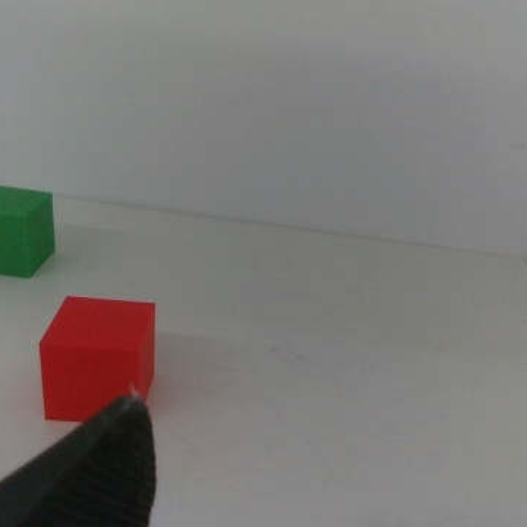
Prompt: If fog creeps into the image from the bottom edge, which of the red cube at 95,344 or the green cube at 5,221 is swallowed first?
Response: the red cube

Prompt: Suppose the red cube at 95,344 is pushed on its left side, camera view. Does it slide toward the green cube at 5,221?
Response: no

Prompt: Which of the gripper's sides, right or left, faces away from the red cube at 95,344 from the wrist camera's view?
Response: right

Prompt: If you ran np.flipud on the photo, which side would the green cube at 5,221 appear on, right or left?
Response: left

Prompt: With a dark bar growing down from the image's top, would the red cube at 95,344 stay uncovered longer than the green cube at 5,221?
Response: yes

